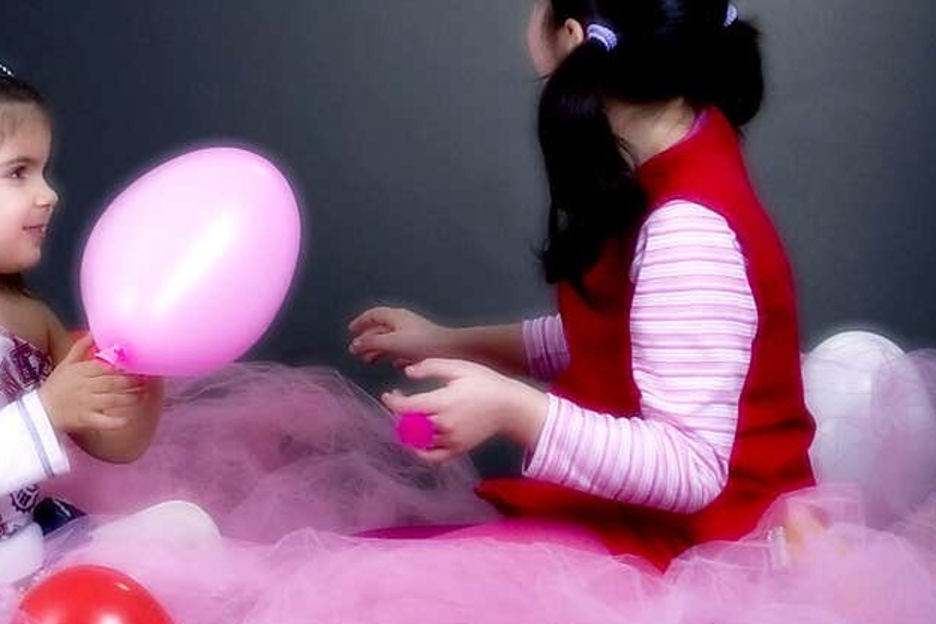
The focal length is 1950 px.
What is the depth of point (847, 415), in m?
2.285
